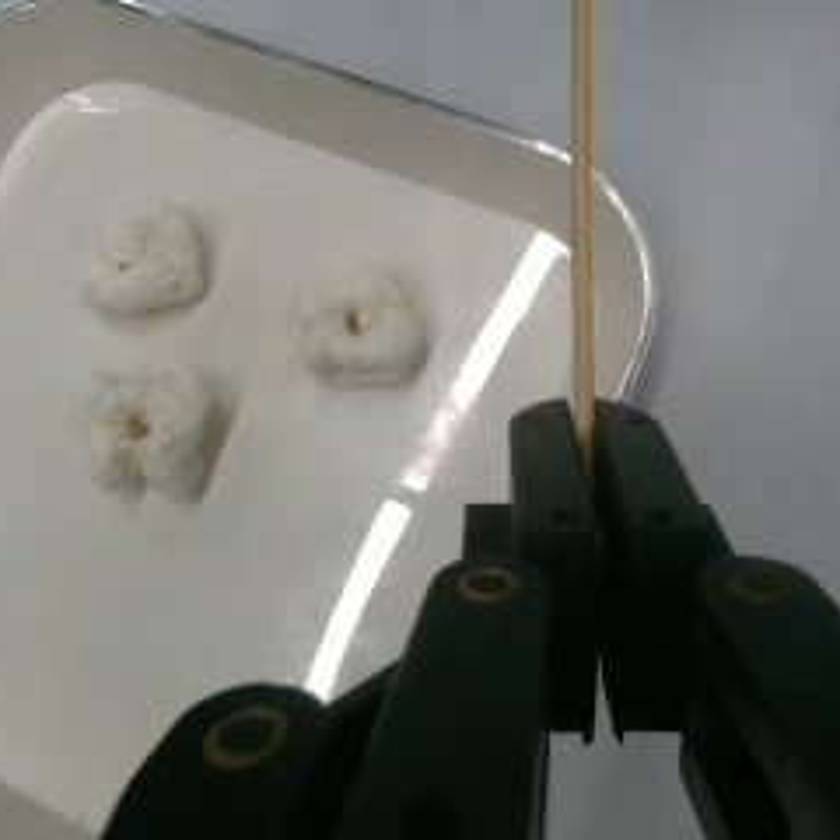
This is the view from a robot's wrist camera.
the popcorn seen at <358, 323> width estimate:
22mm.
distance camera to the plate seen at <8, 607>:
143mm.
